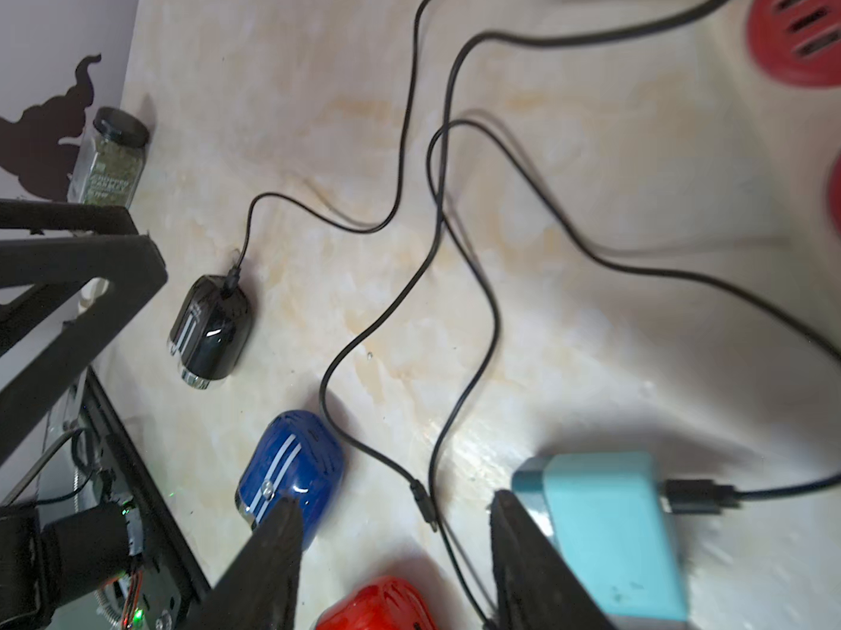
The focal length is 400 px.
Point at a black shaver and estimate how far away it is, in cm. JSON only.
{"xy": [209, 329], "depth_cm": 26.6}
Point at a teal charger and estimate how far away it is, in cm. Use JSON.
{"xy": [612, 533], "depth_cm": 12.5}
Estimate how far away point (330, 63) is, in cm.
24.4
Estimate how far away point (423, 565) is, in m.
0.20
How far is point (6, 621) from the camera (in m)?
0.27
